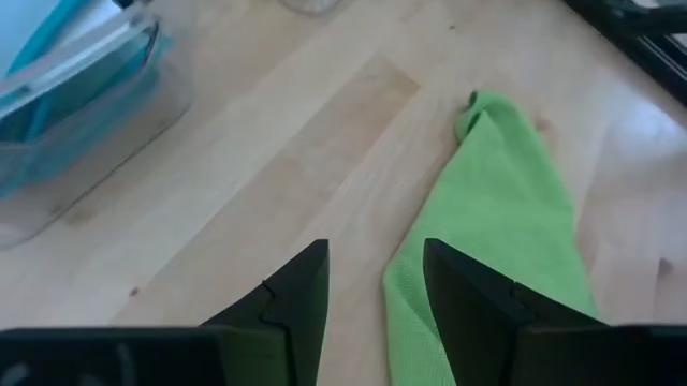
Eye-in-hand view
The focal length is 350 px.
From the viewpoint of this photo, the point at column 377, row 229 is 242mm away.
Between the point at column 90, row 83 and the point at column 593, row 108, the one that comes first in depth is the point at column 90, row 83.
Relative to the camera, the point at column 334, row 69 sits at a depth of 279mm.
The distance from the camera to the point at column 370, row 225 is 241mm.
